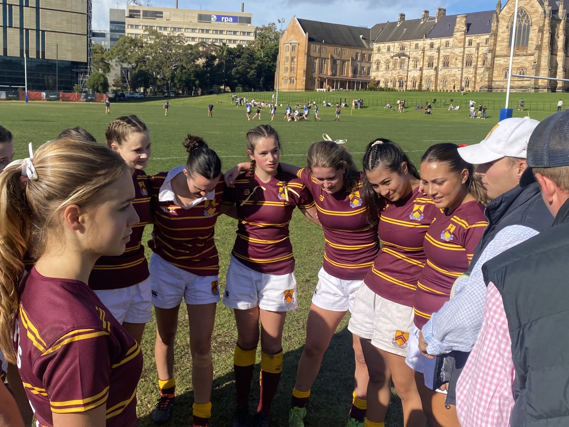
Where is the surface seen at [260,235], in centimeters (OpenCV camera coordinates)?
(-20, 17, 407)

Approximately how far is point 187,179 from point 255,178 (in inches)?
23.7

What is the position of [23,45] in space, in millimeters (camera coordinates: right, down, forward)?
(-39701, -25452, 74056)

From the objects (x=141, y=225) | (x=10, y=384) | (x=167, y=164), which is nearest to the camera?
(x=10, y=384)

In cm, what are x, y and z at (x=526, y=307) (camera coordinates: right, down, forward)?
(67, 26, 146)

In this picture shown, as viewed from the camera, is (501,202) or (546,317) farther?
(501,202)

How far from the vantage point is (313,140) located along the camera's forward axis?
24.7 m

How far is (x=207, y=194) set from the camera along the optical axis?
3.84m

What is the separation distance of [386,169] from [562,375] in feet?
7.52

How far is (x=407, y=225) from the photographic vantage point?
359cm

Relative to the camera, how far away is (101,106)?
2272 inches

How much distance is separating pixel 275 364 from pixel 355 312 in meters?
0.78

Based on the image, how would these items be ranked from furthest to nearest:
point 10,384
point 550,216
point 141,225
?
1. point 141,225
2. point 10,384
3. point 550,216

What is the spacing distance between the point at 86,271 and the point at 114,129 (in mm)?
2445

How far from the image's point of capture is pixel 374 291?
3729 millimetres

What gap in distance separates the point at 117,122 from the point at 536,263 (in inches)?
131

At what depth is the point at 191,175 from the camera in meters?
3.68

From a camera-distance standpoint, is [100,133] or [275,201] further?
[100,133]

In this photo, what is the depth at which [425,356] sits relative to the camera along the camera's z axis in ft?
10.0

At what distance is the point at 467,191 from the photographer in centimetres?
327

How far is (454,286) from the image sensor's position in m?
2.37

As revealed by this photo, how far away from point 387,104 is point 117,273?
66859 mm

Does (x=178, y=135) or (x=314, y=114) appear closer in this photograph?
(x=178, y=135)
